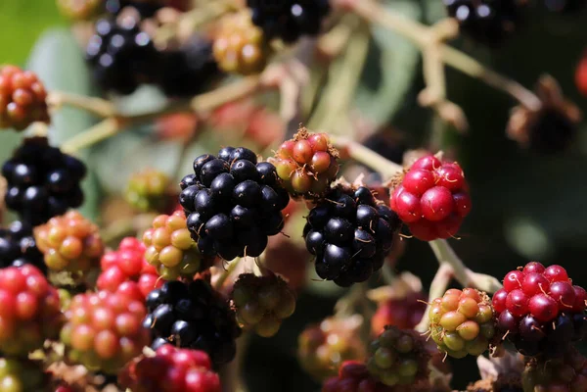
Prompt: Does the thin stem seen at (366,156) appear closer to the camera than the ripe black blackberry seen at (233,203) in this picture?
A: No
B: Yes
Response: A

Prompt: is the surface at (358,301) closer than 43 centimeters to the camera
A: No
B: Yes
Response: B

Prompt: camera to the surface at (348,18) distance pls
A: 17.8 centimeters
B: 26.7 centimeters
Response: B

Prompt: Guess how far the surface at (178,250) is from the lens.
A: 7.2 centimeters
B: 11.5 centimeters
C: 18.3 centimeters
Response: C

